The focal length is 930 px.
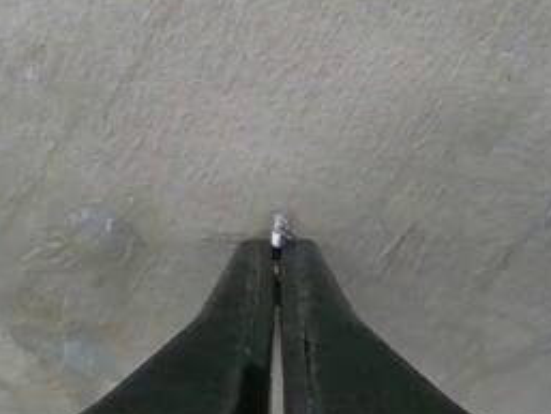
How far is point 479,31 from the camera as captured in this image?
13.7 cm

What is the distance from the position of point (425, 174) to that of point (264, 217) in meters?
0.03

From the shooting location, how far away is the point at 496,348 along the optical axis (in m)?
0.16

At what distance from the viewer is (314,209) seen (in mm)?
149

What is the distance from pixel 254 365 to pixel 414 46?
0.206 ft

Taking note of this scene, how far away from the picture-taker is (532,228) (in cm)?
15.1

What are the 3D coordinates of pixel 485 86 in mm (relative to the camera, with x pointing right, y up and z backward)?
(32, 18, -140)

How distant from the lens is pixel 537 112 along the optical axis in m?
0.14

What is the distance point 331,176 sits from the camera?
0.15 meters

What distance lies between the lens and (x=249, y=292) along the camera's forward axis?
11.8cm

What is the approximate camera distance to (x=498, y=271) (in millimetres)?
154

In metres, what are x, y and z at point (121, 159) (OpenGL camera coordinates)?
(-0.024, 0.008, -0.146)

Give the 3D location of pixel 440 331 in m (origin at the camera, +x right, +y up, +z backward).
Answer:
(0.028, -0.021, -0.159)

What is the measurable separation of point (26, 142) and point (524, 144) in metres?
0.08

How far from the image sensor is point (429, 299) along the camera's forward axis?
156 millimetres
